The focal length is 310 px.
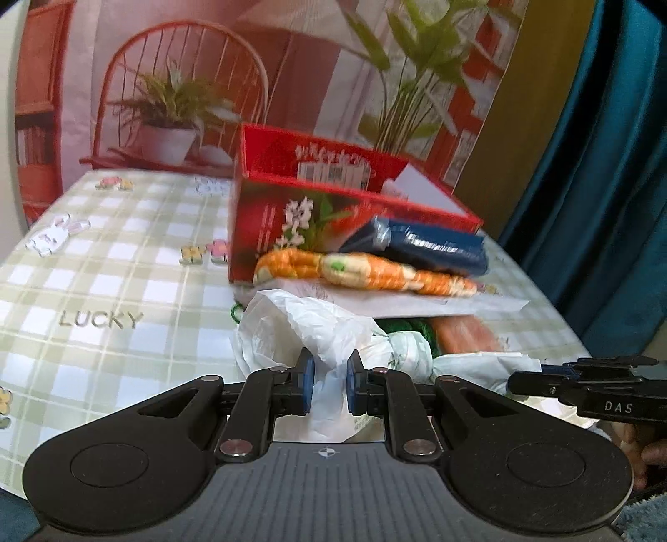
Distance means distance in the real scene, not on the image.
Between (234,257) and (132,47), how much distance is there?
584 mm

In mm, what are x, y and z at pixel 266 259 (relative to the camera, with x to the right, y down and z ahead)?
(-55, -20, 279)

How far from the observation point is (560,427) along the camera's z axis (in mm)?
55

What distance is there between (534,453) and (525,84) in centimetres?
89.2

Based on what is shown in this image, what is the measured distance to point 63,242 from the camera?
0.294 metres

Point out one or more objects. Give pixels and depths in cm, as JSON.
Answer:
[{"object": "open red box", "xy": [291, 216], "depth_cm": 30.4}, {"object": "checked tabletop", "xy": [124, 270], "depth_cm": 30.0}, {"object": "orange patterned cloth", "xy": [367, 270], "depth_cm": 22.5}, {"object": "blue packet", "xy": [434, 246], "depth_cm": 25.3}]

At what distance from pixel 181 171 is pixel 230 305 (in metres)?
0.487

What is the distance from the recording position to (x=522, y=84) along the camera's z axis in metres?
0.567

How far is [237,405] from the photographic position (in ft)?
0.255

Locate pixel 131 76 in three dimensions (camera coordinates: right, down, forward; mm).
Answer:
(-428, -448, 467)

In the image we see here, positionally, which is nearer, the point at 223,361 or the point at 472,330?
the point at 223,361

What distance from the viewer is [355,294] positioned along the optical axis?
0.232 metres

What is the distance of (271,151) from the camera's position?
463mm

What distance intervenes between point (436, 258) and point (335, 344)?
0.514 ft

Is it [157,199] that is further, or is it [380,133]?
[380,133]

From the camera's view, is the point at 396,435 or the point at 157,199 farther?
the point at 157,199

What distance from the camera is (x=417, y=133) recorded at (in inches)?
25.45

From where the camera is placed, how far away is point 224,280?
1.116 ft
